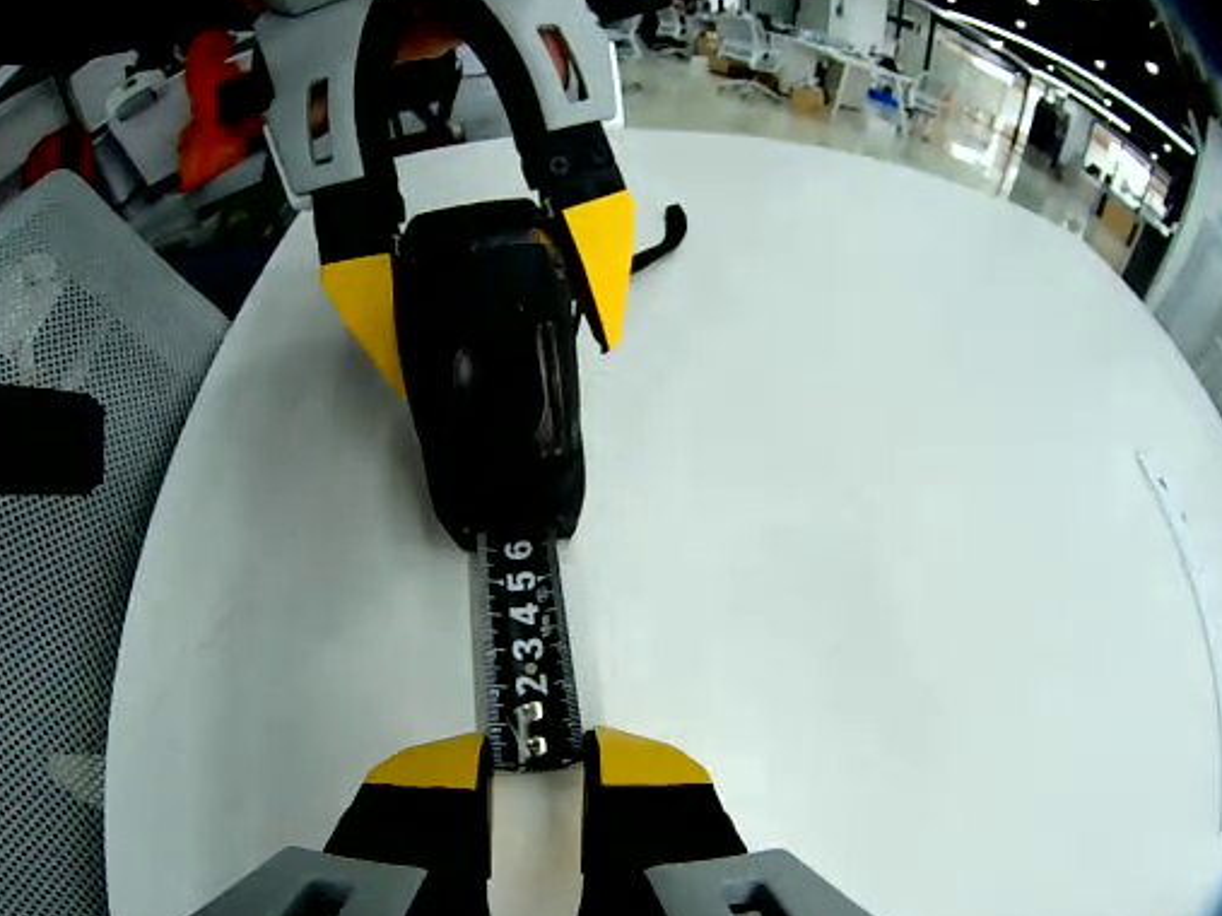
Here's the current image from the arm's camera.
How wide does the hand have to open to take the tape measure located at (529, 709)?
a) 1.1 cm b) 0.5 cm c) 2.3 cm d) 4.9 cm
c

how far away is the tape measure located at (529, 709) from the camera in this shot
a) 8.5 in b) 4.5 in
b

